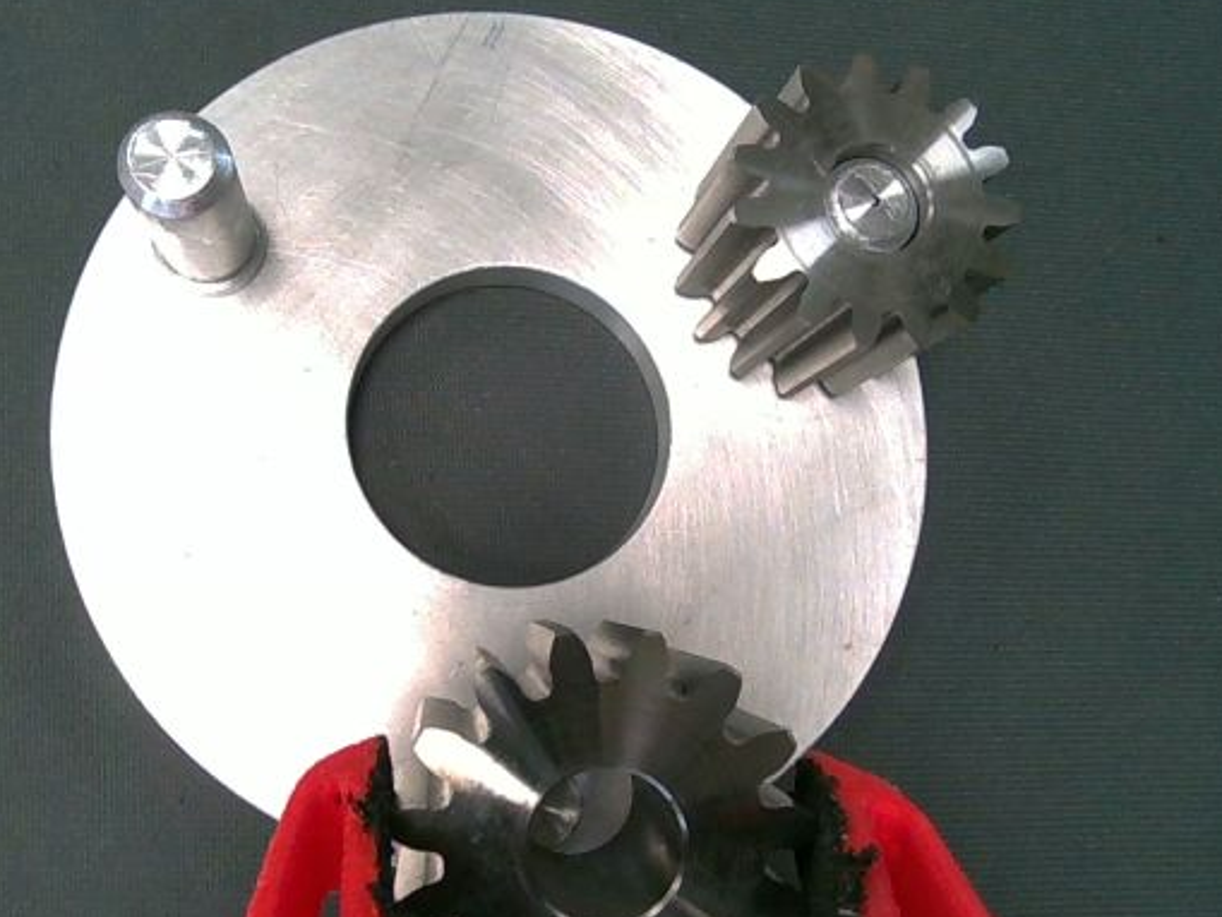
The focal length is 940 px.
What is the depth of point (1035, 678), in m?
0.16
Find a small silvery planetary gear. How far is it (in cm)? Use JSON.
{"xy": [841, 226], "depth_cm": 12.3}
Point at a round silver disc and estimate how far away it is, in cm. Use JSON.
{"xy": [426, 154], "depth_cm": 14.5}
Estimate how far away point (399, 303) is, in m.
0.14
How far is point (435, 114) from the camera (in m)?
0.15
